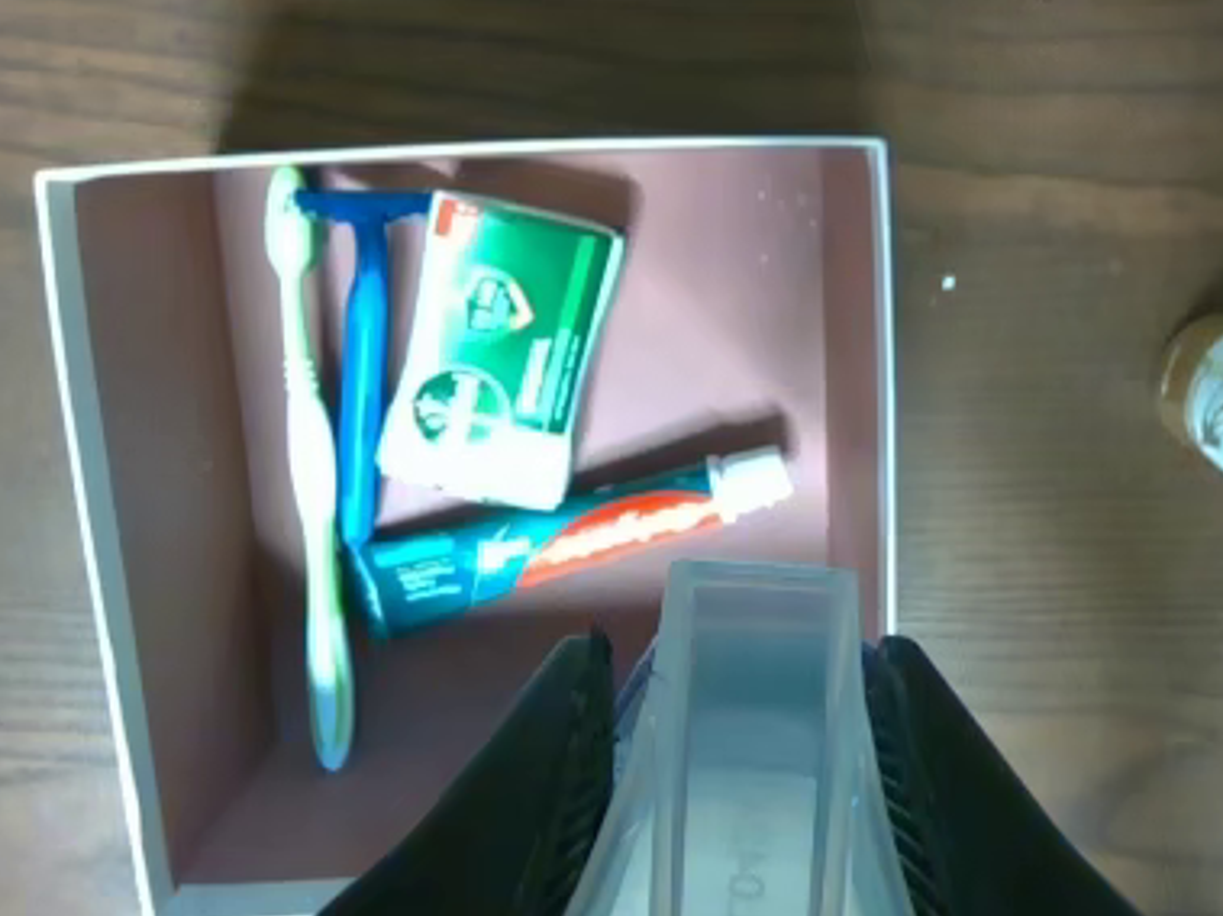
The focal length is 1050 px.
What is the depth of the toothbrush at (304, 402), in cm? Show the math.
True size ≈ 18.8 cm
Edges: (284, 168), (337, 769)
Size in pixels = √((337 - 284)² + (769 - 168)²) = 603 px
Distance = focal length · true size / size in pixels = 1050 · 18.8 / 603 = 32.7 cm
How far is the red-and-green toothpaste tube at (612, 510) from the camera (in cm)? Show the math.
True size ≈ 14.1 cm
Edges: (362, 594), (779, 455)
Size in pixels = √((779 - 362)² + (594 - 455)²) = 440 px
Distance = focal length · true size / size in pixels = 1050 · 14.1 / 440 = 33.6 cm
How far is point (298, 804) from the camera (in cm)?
31.2
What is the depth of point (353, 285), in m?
0.304
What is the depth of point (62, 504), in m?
0.333
